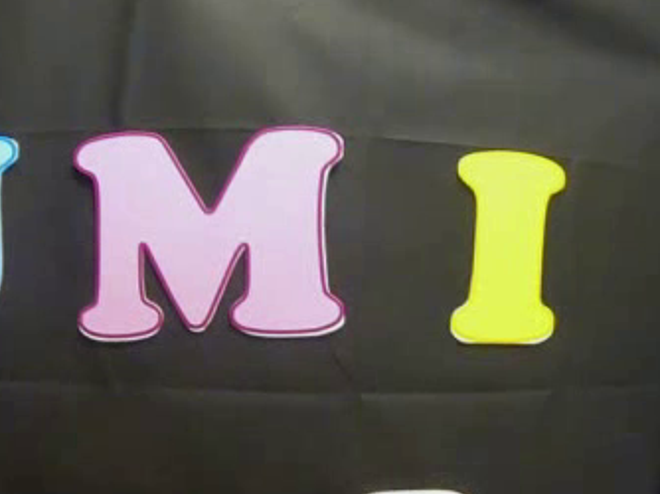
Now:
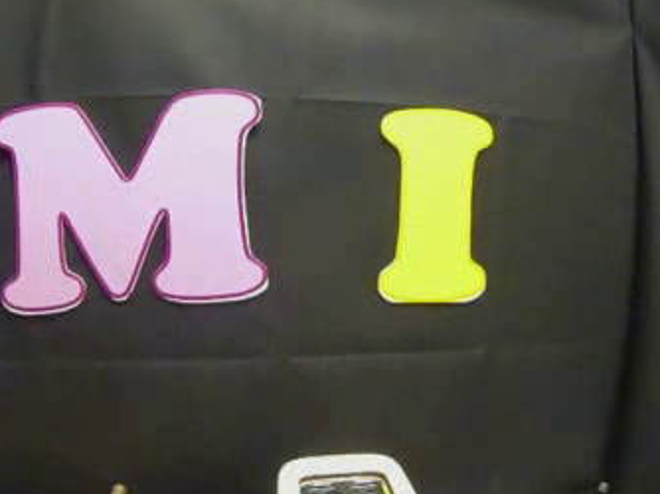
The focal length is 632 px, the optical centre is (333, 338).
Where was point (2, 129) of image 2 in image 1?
[85, 155]
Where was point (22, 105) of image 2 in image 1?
[105, 133]
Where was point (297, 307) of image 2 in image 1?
[371, 344]
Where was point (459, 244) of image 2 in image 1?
[530, 286]
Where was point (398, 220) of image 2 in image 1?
[472, 261]
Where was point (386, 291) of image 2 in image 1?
[458, 331]
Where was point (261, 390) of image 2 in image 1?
[336, 424]
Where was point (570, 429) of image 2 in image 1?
[630, 470]
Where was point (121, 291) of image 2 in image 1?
[199, 322]
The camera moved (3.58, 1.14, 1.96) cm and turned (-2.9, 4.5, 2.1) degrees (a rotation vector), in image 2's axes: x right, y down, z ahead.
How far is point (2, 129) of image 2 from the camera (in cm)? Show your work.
Match in image 1: (85, 155)
Lens distortion: too large to triangulate
Estimated depth ≈ 75.4 cm
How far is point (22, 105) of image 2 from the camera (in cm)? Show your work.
Match in image 1: (105, 133)
Lens distortion: too large to triangulate
Estimated depth ≈ 75.5 cm
